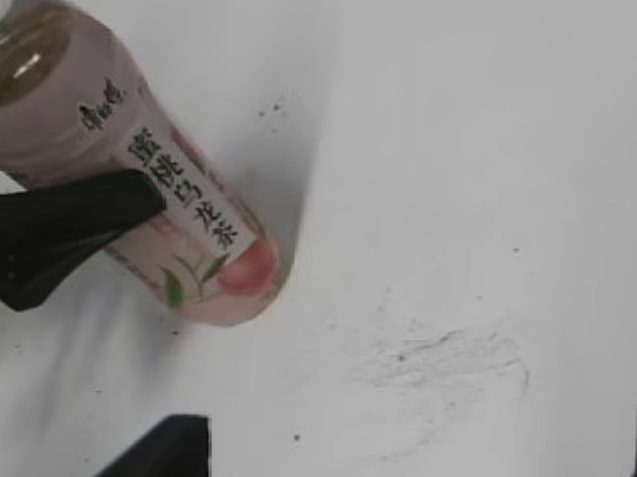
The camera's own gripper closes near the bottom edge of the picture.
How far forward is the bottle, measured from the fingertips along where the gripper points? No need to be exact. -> 187 millimetres
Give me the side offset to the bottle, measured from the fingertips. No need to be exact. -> left 124 millimetres
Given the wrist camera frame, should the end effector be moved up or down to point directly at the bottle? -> up
